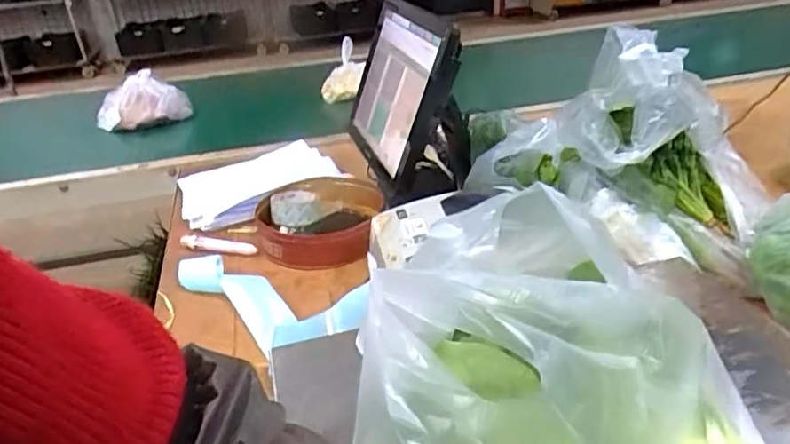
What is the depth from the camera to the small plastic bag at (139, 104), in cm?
154.1
